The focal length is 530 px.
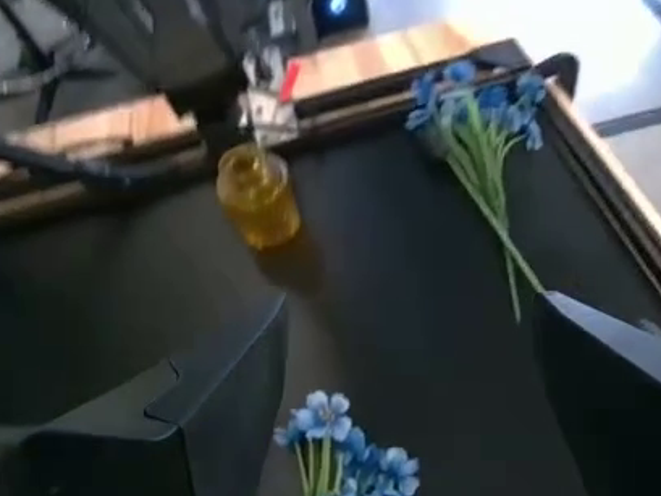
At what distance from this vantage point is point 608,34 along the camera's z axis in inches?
76.08

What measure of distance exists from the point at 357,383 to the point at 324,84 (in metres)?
0.406

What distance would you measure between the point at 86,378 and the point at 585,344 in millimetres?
523

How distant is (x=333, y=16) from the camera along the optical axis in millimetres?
2182

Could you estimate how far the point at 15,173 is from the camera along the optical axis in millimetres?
693

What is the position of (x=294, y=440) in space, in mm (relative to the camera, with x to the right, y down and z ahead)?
(-28, 155, 433)

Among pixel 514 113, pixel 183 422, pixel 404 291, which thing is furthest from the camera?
pixel 514 113

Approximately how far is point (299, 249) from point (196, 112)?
7.55 inches

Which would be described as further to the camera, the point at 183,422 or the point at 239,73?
the point at 239,73

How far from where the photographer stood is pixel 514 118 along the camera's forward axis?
0.565 metres

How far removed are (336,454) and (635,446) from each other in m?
0.357

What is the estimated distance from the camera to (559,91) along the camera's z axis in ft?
1.962

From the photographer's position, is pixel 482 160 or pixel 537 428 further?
pixel 482 160

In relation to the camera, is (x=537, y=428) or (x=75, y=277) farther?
(x=75, y=277)

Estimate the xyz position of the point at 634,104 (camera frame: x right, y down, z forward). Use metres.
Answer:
(1.040, -0.492, 1.694)

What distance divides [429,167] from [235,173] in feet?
0.709

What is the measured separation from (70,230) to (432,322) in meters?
0.441

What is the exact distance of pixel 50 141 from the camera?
0.743 meters

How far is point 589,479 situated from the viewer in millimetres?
84

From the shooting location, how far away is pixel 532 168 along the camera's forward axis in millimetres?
550

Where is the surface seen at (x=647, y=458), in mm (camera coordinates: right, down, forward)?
(43, 29, 68)

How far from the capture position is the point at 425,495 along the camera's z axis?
394 millimetres

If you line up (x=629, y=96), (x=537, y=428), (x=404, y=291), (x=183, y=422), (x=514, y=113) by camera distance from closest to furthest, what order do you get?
(x=183, y=422) < (x=537, y=428) < (x=404, y=291) < (x=514, y=113) < (x=629, y=96)
